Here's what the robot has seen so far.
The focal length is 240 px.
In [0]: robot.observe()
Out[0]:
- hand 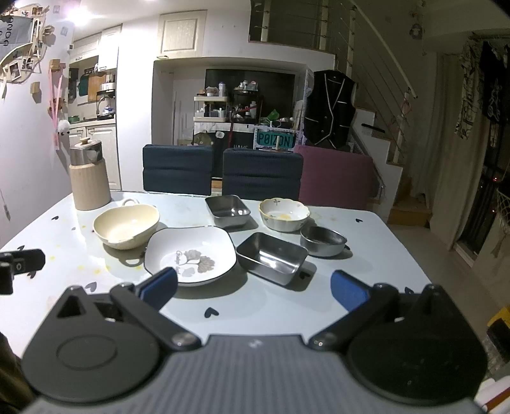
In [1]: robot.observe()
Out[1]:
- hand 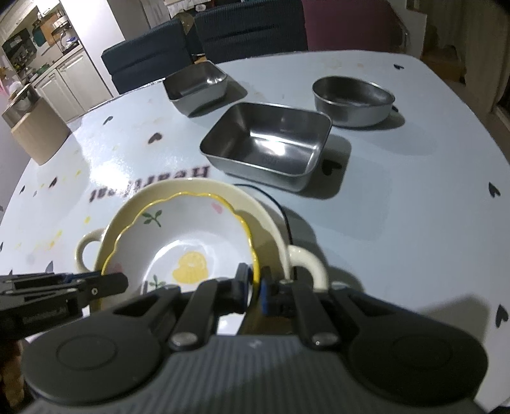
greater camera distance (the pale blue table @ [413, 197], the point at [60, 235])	The point at [60, 235].
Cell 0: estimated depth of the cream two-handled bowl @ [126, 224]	59.2 centimetres.
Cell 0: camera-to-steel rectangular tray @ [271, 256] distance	54.7 centimetres.
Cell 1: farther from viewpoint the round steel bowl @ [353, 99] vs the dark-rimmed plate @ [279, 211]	The round steel bowl.
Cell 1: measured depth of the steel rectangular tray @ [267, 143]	30.6 centimetres.
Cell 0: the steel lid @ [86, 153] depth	59.3 centimetres.
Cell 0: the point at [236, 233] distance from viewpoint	63.0 centimetres.
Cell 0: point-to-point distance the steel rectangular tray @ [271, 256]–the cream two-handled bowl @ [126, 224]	40.6 centimetres.
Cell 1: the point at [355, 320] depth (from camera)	6.2 centimetres.
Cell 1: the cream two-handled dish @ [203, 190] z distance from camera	19.0 centimetres.
